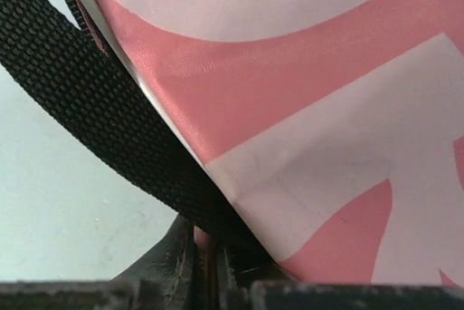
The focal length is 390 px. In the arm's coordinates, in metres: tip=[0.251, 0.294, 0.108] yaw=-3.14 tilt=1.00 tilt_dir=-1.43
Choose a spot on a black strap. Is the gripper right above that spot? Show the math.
Black strap: at (73, 79)
Spot straight below the gripper: (239, 211)
Gap right in the picture ≈ -0.012 m
Gap up in the picture ≈ 0.029 m
Picture right, in the arm's axes = (cos(yaw), sin(yaw)) = (cos(-3.14), sin(-3.14)) = (-1.000, -0.002)
Picture up, in the arm's axes = (-sin(yaw), cos(yaw)) = (0.002, -1.000)
Move = gap right × picture right + gap up × picture up = -0.012 × (-1.000, -0.002) + 0.029 × (0.002, -1.000) = (0.012, -0.029) m
Goal = tip + move = (0.251, 0.294) + (0.012, -0.029) = (0.263, 0.265) m
Distance to move = √(0.012² + (-0.029)²) = 0.031 m
Lined up (within 0.02 m)? 0.031 ≥ 0.02, so no
